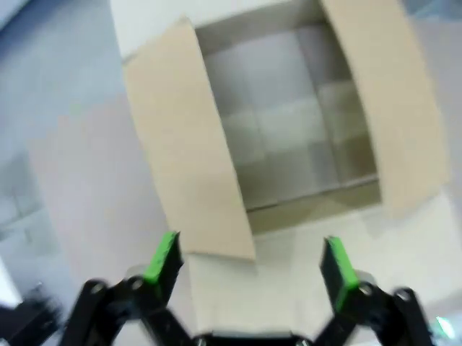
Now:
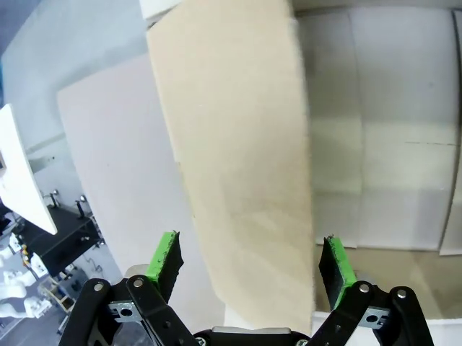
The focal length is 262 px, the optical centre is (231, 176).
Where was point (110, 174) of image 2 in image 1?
[78, 205]
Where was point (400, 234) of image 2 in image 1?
[306, 182]
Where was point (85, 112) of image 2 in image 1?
[56, 154]
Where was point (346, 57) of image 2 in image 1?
[236, 75]
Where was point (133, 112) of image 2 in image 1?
[98, 145]
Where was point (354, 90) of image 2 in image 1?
[244, 94]
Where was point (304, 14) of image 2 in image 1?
[209, 56]
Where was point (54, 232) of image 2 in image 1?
[15, 302]
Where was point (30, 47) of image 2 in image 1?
out of view
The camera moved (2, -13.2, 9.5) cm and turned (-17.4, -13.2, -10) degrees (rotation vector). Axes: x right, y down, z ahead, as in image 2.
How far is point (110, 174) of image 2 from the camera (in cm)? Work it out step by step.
Same point in image 1: (78, 205)
Lens distortion: too large to triangulate
Depth by eye ≈ 41.5 cm
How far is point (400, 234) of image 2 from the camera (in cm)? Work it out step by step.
Same point in image 1: (306, 182)
Lens distortion: too large to triangulate
Depth by eye ≈ 22.9 cm
